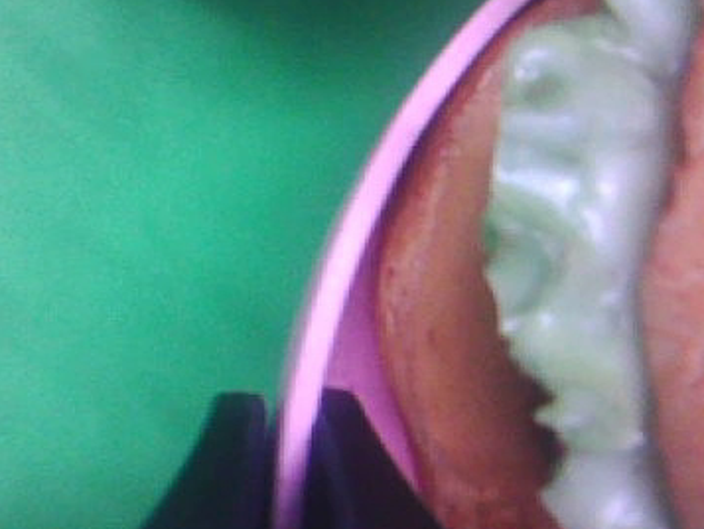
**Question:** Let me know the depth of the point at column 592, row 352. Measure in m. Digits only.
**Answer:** 0.097

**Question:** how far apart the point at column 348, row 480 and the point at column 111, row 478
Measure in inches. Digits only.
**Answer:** 4.2

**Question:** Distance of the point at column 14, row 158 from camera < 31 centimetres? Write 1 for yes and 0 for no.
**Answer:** 1

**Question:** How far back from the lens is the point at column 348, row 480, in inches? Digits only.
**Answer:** 3.8

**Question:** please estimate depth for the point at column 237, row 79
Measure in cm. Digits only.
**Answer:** 20.5

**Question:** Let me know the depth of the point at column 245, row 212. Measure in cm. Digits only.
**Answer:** 20.4

